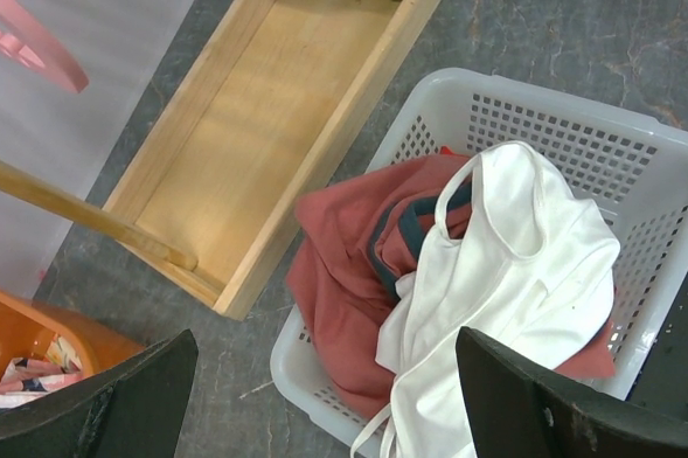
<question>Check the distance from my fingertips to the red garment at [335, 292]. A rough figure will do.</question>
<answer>roughly 10 inches</answer>
